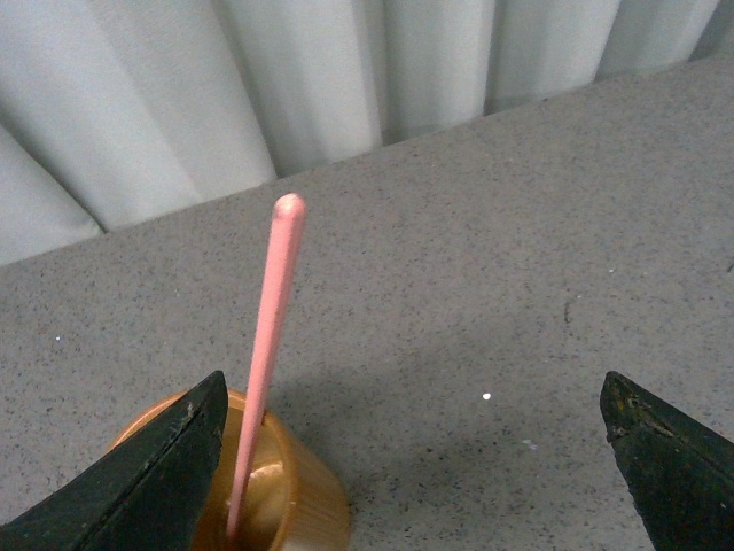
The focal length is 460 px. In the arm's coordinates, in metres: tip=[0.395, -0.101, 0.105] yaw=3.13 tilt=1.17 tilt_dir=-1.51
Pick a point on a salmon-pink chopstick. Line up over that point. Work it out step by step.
Salmon-pink chopstick: pixel (289, 212)
Where the gripper would land: (434, 528)
Gap right in the picture ≈ -0.026 m
Gap up in the picture ≈ 0.042 m
Picture right, in the arm's axes = (cos(yaw), sin(yaw)) = (cos(3.13), sin(3.13)) = (-1.000, 0.012)
Picture up, in the arm's axes = (-sin(yaw), cos(yaw)) = (-0.012, -1.000)
Move = gap right · picture right + gap up · picture up = -0.026 · (-1.000, 0.012) + 0.042 · (-0.012, -1.000) = (0.025, -0.042) m
New position = tip + move = (0.395, -0.101) + (0.025, -0.042) = (0.420, -0.143) m
Distance to move = √(0.025² + (-0.042)²) = 0.049 m
Lined up to begin with (within 0.02 m)? 0.049 ≥ 0.02, so no
